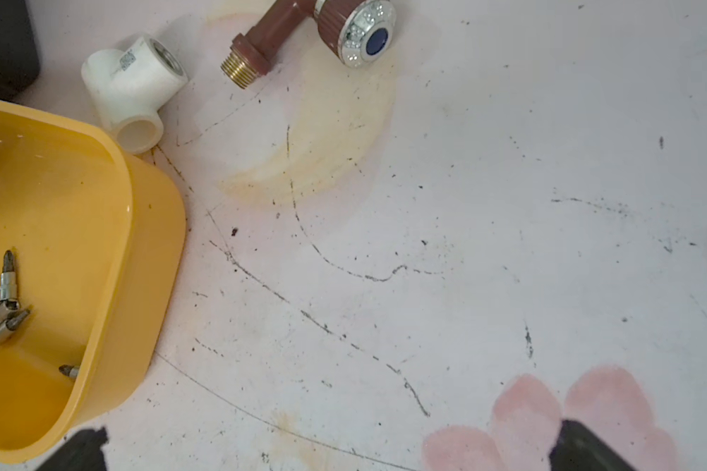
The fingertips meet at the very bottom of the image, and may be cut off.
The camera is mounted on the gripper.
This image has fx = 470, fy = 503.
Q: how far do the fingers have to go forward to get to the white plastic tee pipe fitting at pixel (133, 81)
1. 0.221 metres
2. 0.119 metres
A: 1. 0.221 metres
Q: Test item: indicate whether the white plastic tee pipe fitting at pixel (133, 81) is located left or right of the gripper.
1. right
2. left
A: 2. left
